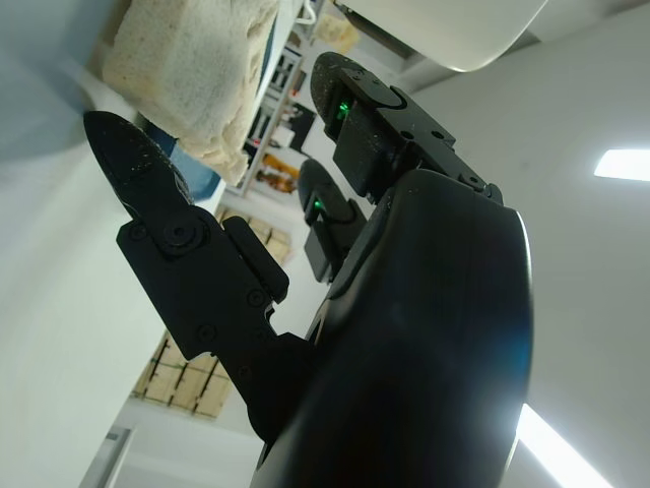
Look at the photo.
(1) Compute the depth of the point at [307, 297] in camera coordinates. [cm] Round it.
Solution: Roughly 389 cm.
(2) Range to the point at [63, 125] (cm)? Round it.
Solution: Around 8 cm.
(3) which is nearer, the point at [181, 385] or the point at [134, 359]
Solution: It's the point at [134, 359].
